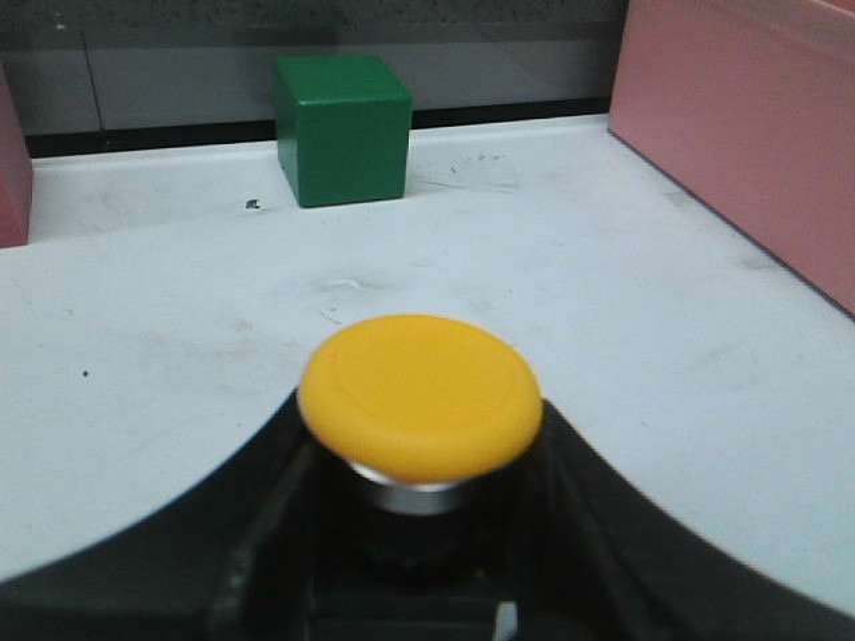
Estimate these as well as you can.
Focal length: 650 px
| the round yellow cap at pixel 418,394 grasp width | 3.9 cm |
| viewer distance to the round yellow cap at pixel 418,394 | 10.2 cm |
